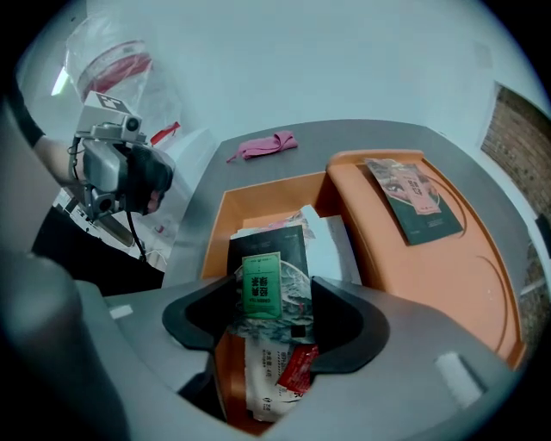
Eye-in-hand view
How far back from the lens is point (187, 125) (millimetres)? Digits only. 415
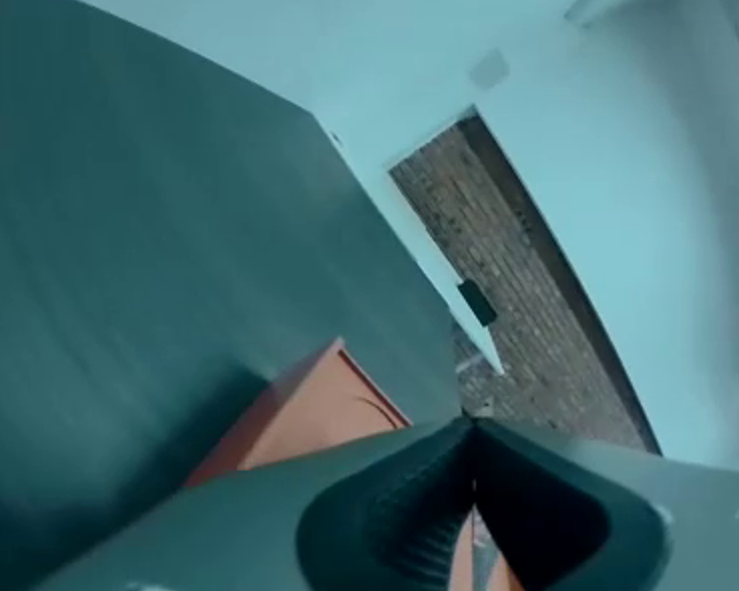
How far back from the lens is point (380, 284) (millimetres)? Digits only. 600
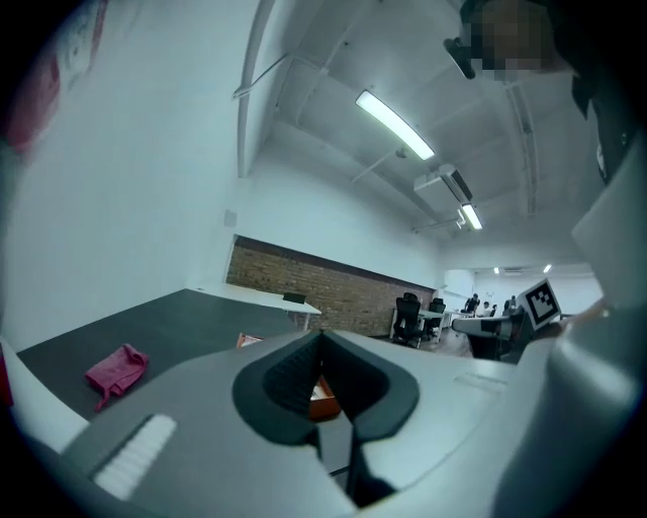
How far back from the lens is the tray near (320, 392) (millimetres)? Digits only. 305
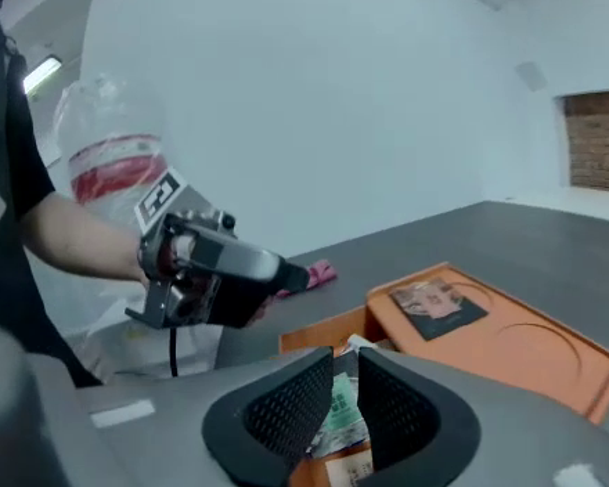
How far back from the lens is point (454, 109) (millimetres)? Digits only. 665
